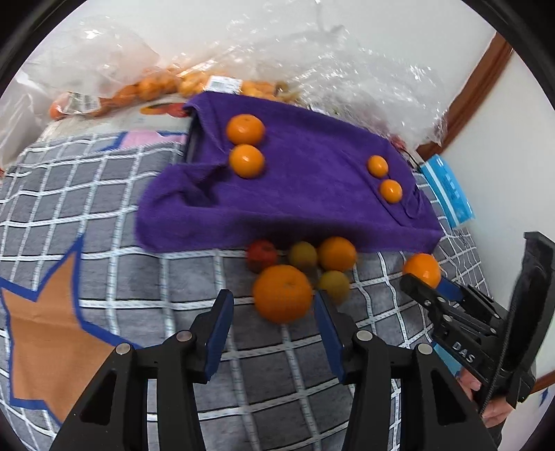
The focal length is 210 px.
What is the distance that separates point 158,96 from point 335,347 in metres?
0.379

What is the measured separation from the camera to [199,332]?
0.255 ft

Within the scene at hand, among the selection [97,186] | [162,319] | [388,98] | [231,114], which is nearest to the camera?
[162,319]

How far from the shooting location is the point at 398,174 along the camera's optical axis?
0.293 m

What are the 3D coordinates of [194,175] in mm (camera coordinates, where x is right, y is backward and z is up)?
(-59, -146, 49)

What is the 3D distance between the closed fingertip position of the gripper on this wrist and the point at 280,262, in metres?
0.042

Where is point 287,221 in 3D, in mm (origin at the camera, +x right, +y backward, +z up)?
(10, -151, 14)

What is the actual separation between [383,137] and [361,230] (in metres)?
0.257

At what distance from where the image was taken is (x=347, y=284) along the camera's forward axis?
0.519ft

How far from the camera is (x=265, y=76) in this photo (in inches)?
10.83

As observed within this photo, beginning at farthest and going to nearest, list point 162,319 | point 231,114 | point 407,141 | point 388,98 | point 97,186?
point 407,141
point 388,98
point 231,114
point 97,186
point 162,319

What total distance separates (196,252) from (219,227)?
0.031m

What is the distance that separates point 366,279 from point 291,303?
0.336 feet

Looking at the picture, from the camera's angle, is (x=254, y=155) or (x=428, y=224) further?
(x=428, y=224)

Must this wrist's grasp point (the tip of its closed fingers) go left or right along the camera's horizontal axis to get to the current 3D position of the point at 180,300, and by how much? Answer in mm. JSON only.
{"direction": "left", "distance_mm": 63}

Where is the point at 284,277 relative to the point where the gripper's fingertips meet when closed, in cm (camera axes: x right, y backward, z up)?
(0.7, -0.5, 1.1)

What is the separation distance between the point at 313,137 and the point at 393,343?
0.284 metres

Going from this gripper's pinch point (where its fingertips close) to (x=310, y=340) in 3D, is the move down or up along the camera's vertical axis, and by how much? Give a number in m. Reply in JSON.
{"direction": "down", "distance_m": 0.040}

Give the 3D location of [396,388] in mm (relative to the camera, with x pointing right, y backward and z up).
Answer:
(110, -133, -133)

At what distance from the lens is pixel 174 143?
196 millimetres

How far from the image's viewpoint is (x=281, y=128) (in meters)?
0.268

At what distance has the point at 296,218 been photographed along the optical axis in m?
0.154

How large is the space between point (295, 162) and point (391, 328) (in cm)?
21.1

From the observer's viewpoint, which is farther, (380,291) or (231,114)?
(231,114)

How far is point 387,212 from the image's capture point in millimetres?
254

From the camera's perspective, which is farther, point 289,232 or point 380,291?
point 380,291

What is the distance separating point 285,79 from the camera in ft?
0.947
